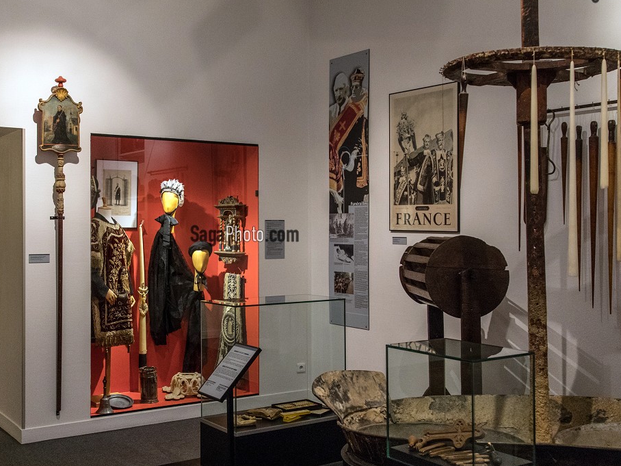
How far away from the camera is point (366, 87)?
6395 mm

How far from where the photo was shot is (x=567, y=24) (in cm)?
485

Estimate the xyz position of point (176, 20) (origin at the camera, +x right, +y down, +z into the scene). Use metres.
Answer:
(-1.13, -1.78, 6.23)

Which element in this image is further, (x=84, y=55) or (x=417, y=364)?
(x=84, y=55)

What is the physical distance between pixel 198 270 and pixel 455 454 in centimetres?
389

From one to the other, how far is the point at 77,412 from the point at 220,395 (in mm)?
2572

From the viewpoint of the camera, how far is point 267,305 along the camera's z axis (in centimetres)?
417

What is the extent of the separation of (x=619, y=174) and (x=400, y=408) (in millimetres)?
1343

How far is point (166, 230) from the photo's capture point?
243 inches

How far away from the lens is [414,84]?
235 inches

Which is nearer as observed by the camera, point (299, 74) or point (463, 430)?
point (463, 430)

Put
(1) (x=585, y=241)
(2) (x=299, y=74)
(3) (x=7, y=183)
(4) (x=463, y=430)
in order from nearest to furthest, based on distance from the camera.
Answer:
(4) (x=463, y=430), (1) (x=585, y=241), (3) (x=7, y=183), (2) (x=299, y=74)

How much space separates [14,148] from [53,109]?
1.53 ft

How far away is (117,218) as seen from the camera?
5.97 metres

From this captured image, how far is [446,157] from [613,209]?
1608mm

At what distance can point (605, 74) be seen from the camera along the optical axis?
322cm

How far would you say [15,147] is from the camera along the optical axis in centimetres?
550

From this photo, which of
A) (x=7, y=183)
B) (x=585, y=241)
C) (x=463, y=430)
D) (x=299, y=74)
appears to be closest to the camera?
(x=463, y=430)

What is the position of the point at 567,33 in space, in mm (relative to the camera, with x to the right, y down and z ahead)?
(1595, -1247, 4852)

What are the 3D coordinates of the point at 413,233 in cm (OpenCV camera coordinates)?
(80, 1, 595)

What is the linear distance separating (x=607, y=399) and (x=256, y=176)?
3658 mm

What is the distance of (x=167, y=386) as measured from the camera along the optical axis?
20.4ft

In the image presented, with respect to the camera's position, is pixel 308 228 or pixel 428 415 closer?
pixel 428 415
